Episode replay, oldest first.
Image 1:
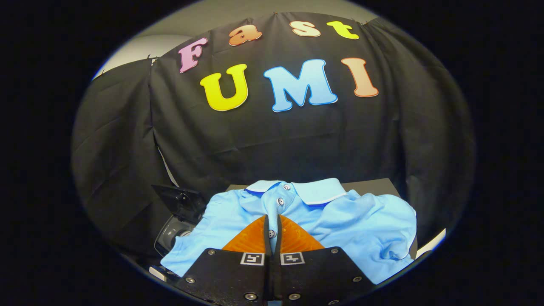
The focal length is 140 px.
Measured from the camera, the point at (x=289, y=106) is 68.9cm away.
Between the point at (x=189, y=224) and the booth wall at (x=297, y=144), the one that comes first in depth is the point at (x=189, y=224).
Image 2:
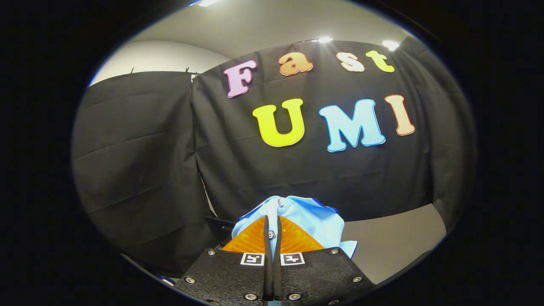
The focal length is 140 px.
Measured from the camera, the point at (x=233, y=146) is 87.8cm away.
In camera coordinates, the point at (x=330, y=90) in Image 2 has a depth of 69.1cm.
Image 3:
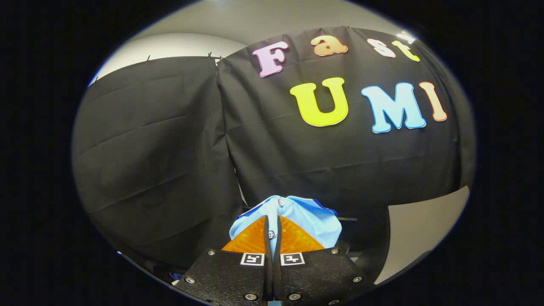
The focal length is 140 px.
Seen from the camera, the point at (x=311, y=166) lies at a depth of 79.4cm.
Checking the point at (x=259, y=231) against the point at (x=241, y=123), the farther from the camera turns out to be the point at (x=241, y=123).
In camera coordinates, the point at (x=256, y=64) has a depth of 74.8cm.
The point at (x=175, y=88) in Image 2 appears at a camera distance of 75.4cm.
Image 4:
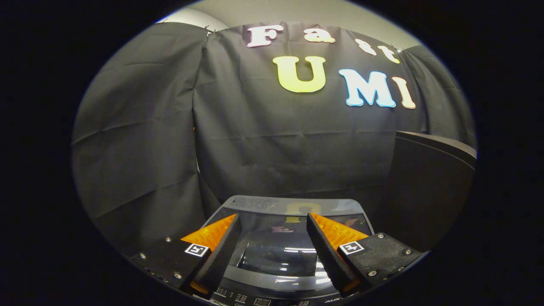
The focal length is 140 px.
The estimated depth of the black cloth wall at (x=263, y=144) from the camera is 74.2cm.
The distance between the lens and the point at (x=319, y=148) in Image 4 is 74.8cm.
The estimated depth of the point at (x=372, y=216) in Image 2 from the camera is 69.6cm.
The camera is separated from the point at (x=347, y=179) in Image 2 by 73.9cm.
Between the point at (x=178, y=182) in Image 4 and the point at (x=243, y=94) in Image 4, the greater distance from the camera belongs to the point at (x=243, y=94) in Image 4.
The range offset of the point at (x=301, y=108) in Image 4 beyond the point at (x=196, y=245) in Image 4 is 64.8cm.
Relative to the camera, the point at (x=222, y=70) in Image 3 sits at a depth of 82.6cm.
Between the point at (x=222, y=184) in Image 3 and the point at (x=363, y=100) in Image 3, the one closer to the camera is the point at (x=363, y=100) in Image 3.
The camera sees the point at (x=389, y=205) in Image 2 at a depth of 63.6cm.
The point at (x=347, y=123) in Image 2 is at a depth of 69.3cm.
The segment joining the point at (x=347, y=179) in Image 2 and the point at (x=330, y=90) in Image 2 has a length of 61.8cm.
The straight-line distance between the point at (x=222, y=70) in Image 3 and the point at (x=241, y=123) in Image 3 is 57.8cm.
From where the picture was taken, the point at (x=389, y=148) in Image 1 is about 62.5cm away.
